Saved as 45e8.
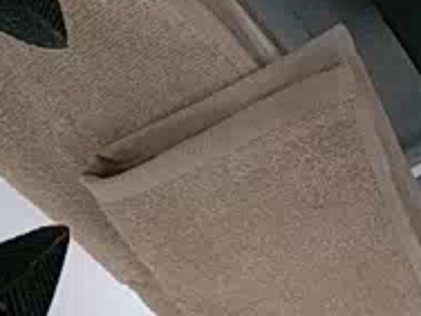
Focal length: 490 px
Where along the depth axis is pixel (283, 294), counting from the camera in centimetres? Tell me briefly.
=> The camera is 31.2 cm from pixel (283, 294).
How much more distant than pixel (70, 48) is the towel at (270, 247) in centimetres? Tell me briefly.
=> The gap is 4.7 cm.
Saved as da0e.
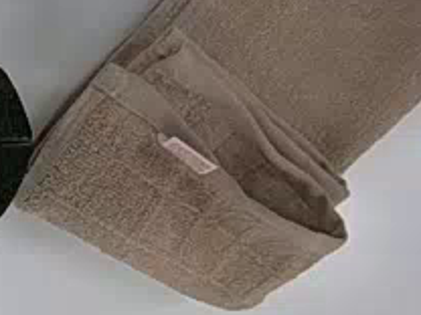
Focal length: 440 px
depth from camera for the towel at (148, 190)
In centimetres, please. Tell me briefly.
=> Depth: 23.2 cm.
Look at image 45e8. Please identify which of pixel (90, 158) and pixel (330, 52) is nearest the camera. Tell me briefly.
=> Pixel (330, 52) is nearer.
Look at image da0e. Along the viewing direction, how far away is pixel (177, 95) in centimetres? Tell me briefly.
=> 23.9 cm.
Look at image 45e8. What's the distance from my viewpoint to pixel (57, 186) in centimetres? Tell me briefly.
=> Somewhere near 28.7 cm.
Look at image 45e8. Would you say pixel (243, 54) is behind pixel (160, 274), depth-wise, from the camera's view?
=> Nope.
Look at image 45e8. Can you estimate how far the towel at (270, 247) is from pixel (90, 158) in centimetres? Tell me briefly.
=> Close to 11.6 cm.
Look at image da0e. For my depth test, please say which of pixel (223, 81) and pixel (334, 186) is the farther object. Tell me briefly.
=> Pixel (334, 186) is farther.
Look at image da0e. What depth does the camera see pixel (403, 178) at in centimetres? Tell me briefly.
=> I'd estimate 37.5 cm.
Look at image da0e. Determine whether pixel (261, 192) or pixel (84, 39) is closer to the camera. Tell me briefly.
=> Pixel (84, 39) is nearer.
